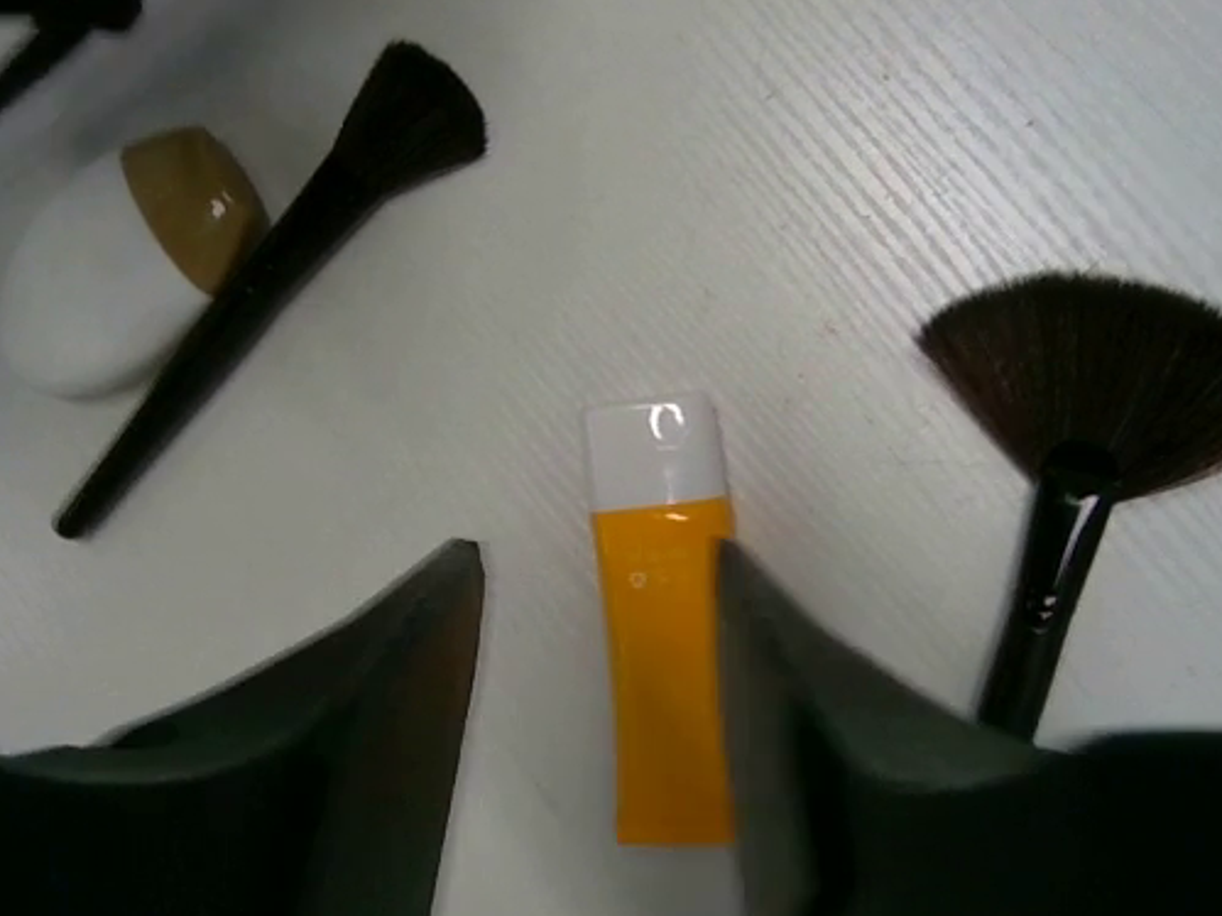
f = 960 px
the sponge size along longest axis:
10 centimetres
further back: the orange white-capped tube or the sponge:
the sponge
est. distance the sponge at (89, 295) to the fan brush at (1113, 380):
28 centimetres
